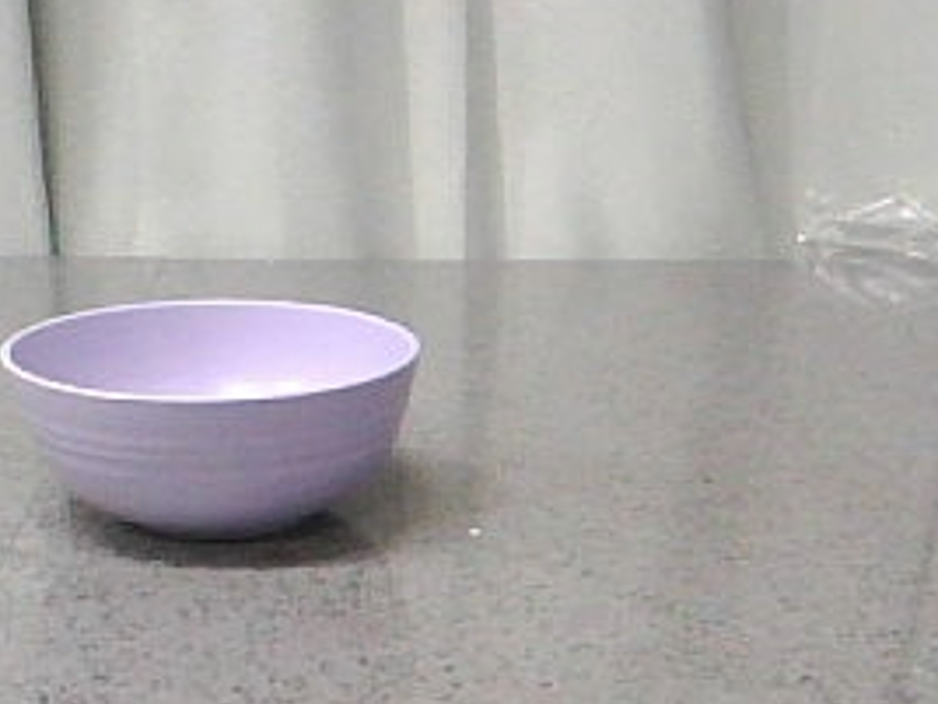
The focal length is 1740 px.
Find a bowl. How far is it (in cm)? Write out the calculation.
Position in the image: (218, 422)
Edge pixels: (29, 418), (400, 418)
Apparent size = 400 - 29 = 371 px
Actual size ≈ 11.4 cm
Distance from the camera = focal length · actual size / apparent size = 1740 · 11.4 / 371 = 53.5 cm
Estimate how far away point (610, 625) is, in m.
0.51
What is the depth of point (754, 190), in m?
1.04
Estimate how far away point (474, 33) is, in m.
1.00
